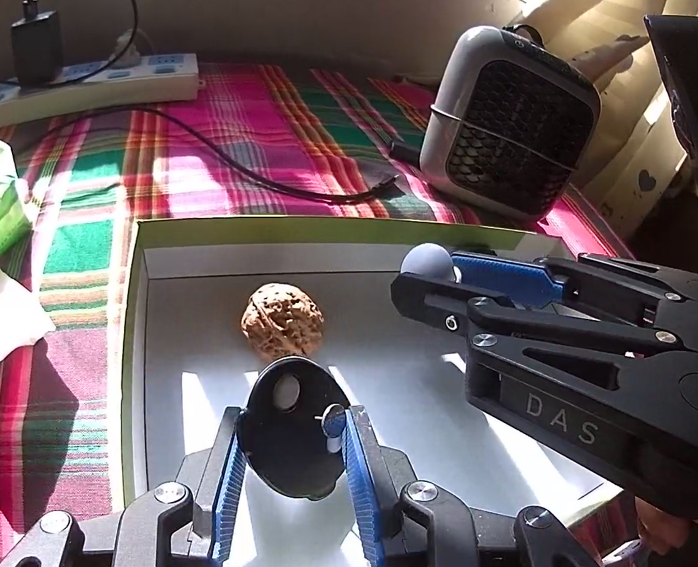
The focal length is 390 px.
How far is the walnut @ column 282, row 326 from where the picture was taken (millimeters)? 136 mm
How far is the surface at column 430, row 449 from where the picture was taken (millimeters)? 144 mm
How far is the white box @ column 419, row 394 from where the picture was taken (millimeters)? 160 mm
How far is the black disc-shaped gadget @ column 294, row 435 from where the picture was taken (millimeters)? 104 mm
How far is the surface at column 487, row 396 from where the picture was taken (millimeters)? 86 mm
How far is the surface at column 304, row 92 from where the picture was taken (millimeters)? 357 mm
